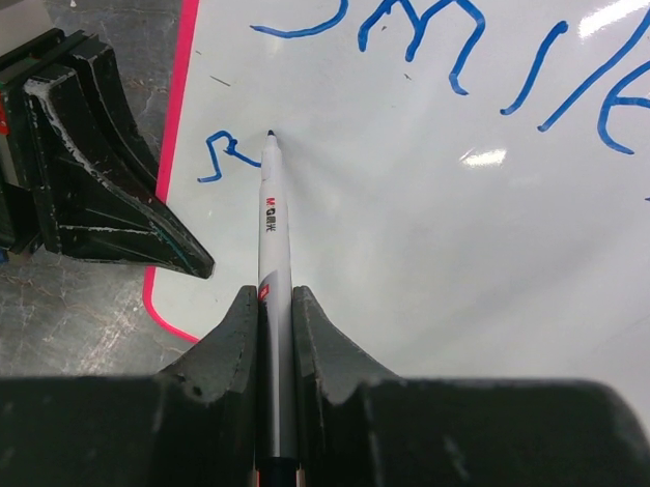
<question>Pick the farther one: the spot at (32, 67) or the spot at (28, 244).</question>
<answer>The spot at (28, 244).</answer>
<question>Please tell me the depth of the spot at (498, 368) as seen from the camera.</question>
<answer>Around 23.7 cm.</answer>
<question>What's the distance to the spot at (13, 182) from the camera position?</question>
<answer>Around 18.7 cm.</answer>
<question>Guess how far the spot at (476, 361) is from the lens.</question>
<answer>Around 23.7 cm.</answer>
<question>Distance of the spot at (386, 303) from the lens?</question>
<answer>Around 23.0 cm.</answer>
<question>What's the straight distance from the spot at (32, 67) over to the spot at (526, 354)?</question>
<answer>Around 25.5 cm.</answer>
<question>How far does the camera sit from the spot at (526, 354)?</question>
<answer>Around 22.7 cm.</answer>
